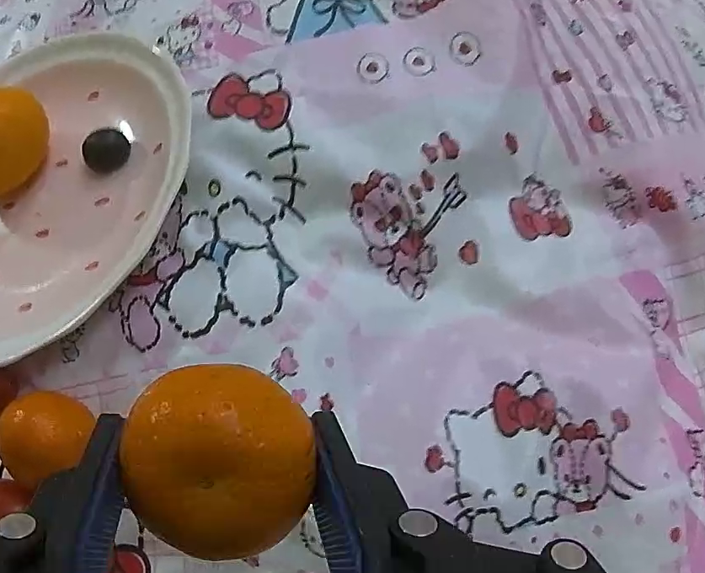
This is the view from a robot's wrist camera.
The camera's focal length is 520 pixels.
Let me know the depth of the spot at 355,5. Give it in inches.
From the lens, the spot at 355,5 is about 9.7in away.
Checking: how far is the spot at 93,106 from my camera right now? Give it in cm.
The depth of the spot at 93,106 is 25.3cm.
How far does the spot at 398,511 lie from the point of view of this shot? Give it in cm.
The spot at 398,511 sits 8.4cm from the camera.
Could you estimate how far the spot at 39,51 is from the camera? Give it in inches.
The spot at 39,51 sits 9.7in from the camera.
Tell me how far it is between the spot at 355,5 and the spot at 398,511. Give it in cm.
Measured point to point, the spot at 355,5 and the spot at 398,511 are 24.5cm apart.
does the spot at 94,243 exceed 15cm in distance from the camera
yes
